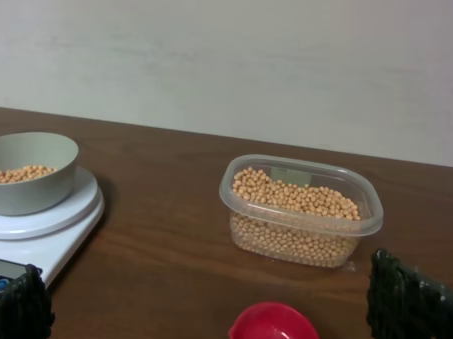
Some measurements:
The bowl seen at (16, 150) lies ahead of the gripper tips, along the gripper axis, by 11 inches.
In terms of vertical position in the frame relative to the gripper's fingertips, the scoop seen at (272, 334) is further down.
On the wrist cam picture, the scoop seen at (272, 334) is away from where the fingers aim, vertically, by 6 inches down.
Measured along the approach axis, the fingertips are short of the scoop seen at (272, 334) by 4 inches.
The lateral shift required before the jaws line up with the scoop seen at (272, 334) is 2 inches to the right.
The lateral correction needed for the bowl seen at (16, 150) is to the left.
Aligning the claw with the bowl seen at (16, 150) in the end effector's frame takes 9 inches to the left and 2 inches down.
